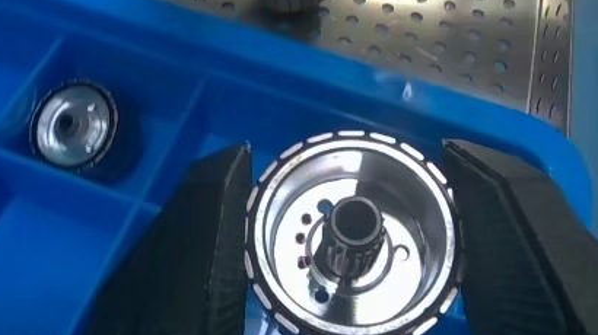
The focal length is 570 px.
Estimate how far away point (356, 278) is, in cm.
9.7
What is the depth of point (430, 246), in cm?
9.7
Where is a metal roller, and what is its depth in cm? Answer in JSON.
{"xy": [352, 261], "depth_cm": 9.4}
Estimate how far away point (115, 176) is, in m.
0.207
